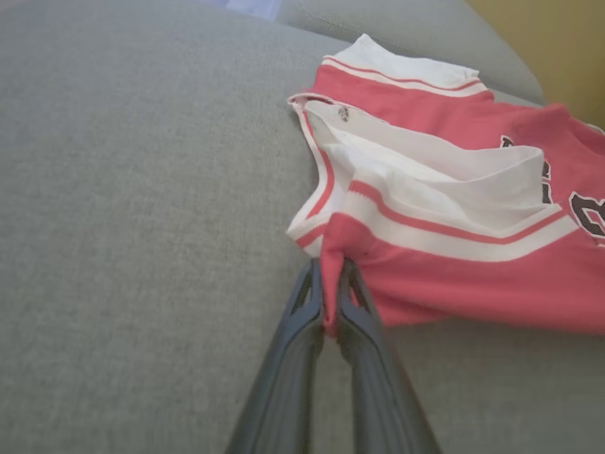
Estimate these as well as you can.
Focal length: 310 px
Does the gap between the lens and the spot at pixel column 69, row 210 exceed 3 in?
Answer: yes
Looking at this photo, what's the depth of the spot at pixel column 104, row 401? Answer in a sentence.
Answer: The spot at pixel column 104, row 401 sits about 4.1 in away.
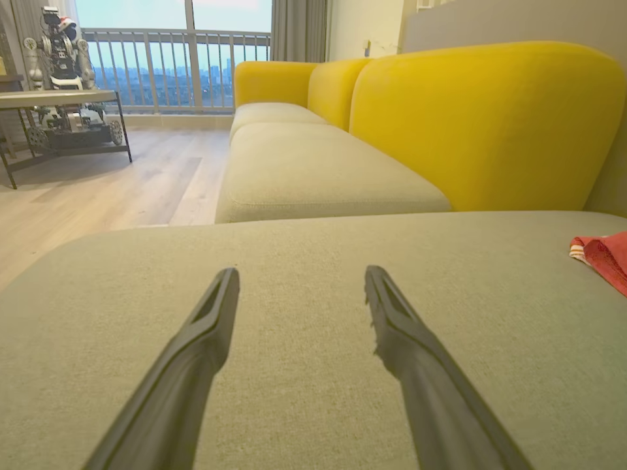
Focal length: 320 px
Does the gap between the lens and the spot at pixel column 349, row 400 exceed 20 in?
Answer: no
Looking at this photo, what's the depth of the spot at pixel column 321, row 231? Answer in a sentence.
Answer: The spot at pixel column 321, row 231 sits about 18.3 in away.
